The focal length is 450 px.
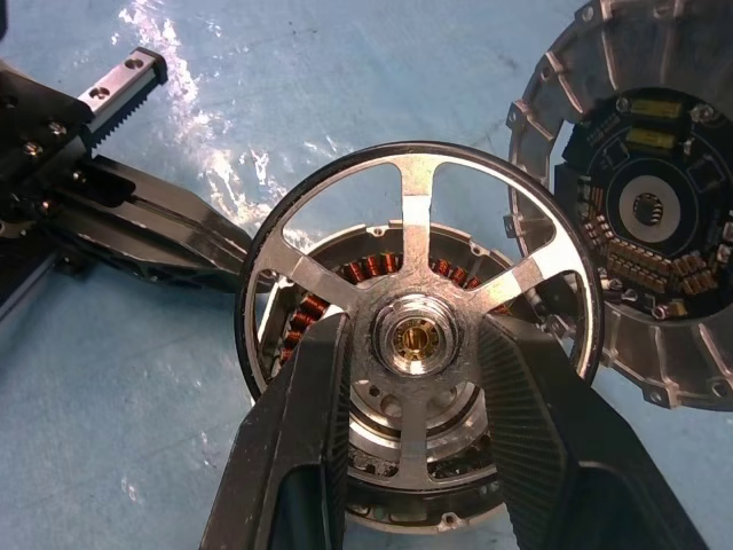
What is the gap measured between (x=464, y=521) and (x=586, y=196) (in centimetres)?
9.3

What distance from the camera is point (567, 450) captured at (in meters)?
0.060

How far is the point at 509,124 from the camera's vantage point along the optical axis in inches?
5.40

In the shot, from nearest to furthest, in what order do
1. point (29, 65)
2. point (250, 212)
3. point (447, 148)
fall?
point (447, 148) → point (250, 212) → point (29, 65)

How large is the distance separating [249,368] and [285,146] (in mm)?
141

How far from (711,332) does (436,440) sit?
0.067 m

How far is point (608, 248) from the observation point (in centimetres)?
12.4

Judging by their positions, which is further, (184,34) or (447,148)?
(184,34)

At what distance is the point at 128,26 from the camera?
24.6cm

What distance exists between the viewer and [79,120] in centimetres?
14.8

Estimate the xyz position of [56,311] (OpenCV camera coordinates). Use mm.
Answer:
(-116, 13, 174)

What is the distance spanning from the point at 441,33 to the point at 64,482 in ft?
0.910

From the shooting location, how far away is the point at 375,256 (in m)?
0.159

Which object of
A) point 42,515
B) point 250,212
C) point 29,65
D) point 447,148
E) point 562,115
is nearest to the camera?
point 447,148

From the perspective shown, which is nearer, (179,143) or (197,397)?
(197,397)

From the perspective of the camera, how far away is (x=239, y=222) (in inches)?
7.81

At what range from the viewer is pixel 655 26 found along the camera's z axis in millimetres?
95

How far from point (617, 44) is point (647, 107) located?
0.62 inches

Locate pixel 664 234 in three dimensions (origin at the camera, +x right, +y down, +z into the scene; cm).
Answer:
(7.4, -1.0, 10.9)

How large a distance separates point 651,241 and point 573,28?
0.056 metres

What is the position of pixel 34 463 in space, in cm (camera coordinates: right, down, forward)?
(-10.9, 6.3, 15.2)

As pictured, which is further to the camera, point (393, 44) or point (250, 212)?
point (393, 44)

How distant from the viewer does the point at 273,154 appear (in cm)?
21.6
